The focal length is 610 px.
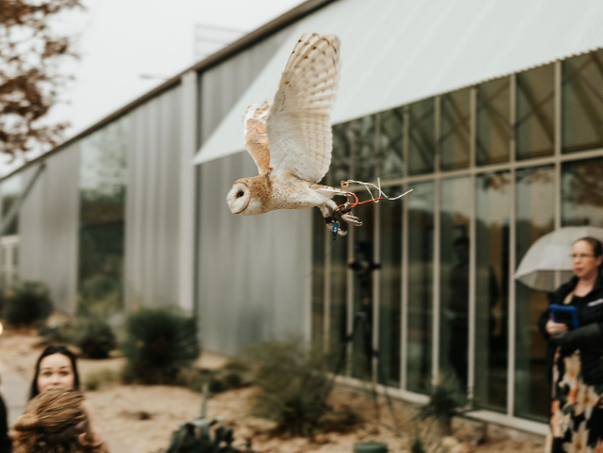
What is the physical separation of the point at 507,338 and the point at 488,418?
0.81 m

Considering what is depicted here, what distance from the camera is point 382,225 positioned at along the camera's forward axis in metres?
7.12

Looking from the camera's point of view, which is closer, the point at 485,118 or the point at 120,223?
the point at 485,118

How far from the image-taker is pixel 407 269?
6747 mm

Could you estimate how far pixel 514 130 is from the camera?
5.59m

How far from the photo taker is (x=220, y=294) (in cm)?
1003

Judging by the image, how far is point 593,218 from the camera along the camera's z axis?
4.91 meters

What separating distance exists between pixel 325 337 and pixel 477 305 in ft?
6.25

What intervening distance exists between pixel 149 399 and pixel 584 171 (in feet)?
18.2

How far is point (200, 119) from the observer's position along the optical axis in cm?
990

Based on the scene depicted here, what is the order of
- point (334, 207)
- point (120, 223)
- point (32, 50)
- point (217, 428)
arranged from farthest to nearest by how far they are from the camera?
point (120, 223)
point (32, 50)
point (217, 428)
point (334, 207)

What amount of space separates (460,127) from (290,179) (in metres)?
5.95

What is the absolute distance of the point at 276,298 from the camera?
8785 millimetres

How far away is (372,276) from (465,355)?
157 centimetres

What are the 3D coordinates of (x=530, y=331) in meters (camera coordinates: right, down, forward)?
(2.01, 0.92, 5.38)

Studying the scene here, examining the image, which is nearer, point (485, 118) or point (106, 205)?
point (485, 118)

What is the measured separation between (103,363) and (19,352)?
2274mm

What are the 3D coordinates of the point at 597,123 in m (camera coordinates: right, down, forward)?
(2.39, -0.83, 4.94)

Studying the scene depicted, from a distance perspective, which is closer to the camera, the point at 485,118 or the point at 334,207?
the point at 334,207

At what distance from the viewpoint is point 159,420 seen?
6.64 m

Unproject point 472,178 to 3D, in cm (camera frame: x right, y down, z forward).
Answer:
(167, -47, 596)

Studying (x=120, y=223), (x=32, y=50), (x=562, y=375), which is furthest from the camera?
(x=120, y=223)

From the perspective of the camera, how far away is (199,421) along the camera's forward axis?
5.18 metres
